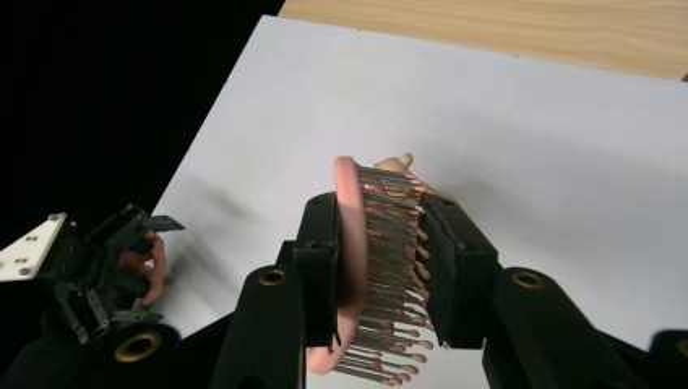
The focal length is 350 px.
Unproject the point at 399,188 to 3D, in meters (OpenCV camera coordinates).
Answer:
(0.020, -0.002, 0.123)

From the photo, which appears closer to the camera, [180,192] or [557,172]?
[557,172]

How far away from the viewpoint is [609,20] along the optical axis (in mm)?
321

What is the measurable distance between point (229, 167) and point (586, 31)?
437mm

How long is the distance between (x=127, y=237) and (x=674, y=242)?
485mm

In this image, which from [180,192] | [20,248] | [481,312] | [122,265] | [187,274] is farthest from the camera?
[180,192]

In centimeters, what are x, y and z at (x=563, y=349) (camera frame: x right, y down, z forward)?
(3.3, 2.3, 5.2)

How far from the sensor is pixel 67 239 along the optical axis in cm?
33.8

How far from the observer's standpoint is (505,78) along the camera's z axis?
332mm

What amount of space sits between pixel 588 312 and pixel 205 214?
0.44 meters

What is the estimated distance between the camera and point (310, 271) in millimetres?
75

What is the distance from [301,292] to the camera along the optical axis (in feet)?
0.22

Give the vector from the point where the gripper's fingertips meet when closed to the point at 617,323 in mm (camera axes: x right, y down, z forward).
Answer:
(181, 83, 130)

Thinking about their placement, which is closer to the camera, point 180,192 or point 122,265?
point 122,265

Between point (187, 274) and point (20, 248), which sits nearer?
point (20, 248)

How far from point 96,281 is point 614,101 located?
508 mm

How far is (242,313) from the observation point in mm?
61

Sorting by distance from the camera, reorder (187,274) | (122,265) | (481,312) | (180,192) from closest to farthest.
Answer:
(481,312)
(122,265)
(187,274)
(180,192)

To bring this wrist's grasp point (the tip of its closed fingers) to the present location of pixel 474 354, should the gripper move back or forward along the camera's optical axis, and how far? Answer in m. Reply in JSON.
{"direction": "forward", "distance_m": 0.168}

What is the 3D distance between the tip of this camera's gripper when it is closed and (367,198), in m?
0.007

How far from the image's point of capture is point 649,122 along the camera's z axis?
0.27 meters

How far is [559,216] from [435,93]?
168 millimetres

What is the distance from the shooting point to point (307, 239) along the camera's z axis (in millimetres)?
79

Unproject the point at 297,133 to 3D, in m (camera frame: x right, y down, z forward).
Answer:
(-0.058, -0.077, 0.446)

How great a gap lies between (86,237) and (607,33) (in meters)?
0.55

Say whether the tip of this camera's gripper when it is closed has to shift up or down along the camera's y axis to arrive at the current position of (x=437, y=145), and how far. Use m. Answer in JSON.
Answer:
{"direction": "up", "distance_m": 0.055}

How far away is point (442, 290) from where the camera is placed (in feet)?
0.27
